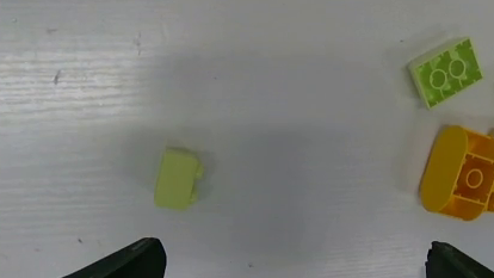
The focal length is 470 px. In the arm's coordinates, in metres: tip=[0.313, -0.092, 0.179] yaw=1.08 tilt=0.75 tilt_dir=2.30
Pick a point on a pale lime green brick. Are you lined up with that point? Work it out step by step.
Pale lime green brick: pixel (180, 171)
Spot straight below the gripper: (221, 177)
Error right in the picture ≈ -0.026 m
Error up in the picture ≈ 0.009 m
Picture right, in the arm's axes = (cos(yaw), sin(yaw)) = (cos(1.08), sin(1.08)) = (0.471, 0.882)
Picture up, in the arm's axes = (-sin(yaw), cos(yaw)) = (-0.882, 0.471)
Move = error right × picture right + error up × picture up = -0.026 × (0.471, 0.882) + 0.009 × (-0.882, 0.471) = (-0.020, -0.019) m
Target = tip + move = (0.313, -0.092) + (-0.020, -0.019) = (0.293, -0.111) m
Length of the move = √((-0.020)² + (-0.019)²) = 0.028 m
Lined up (within 0.02 m)? 0.028 ≥ 0.02, so no
